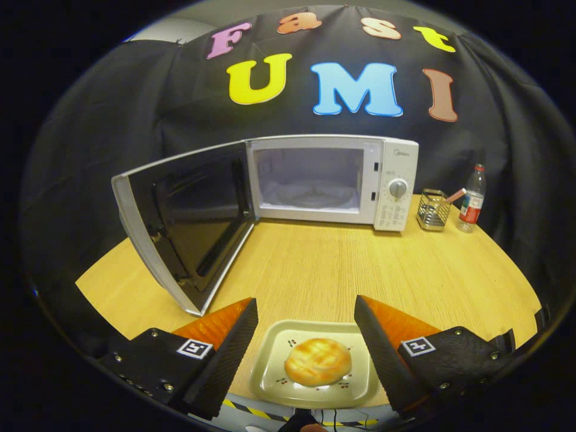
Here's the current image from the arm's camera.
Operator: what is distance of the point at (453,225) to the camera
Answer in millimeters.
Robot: 416 mm
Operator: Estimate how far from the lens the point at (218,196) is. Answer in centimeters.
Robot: 33.2 cm
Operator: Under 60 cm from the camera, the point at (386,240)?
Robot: yes
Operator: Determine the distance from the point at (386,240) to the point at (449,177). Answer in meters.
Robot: 0.545 m
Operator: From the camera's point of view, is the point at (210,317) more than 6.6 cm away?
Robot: yes
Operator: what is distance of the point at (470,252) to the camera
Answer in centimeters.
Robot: 29.8 cm
